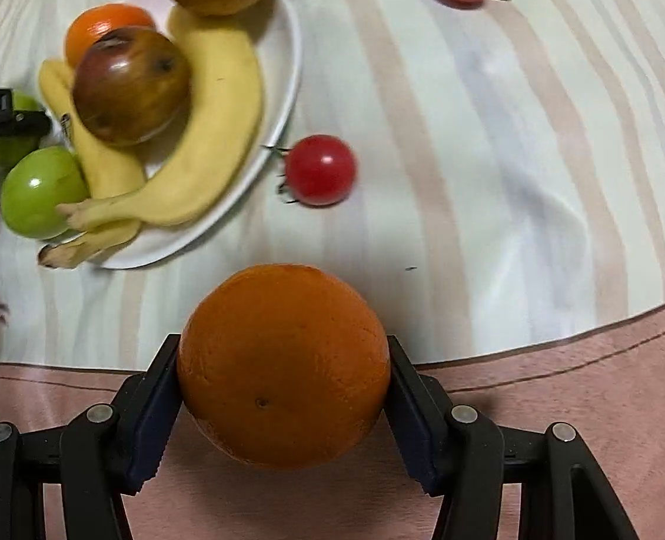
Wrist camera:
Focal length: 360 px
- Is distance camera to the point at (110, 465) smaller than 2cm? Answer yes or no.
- no
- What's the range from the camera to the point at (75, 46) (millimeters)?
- 145mm
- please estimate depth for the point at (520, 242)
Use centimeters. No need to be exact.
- 11cm
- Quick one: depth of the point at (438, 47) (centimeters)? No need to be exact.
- 12cm
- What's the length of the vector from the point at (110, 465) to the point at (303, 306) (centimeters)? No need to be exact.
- 6cm
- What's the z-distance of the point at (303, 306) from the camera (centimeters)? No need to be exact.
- 9cm
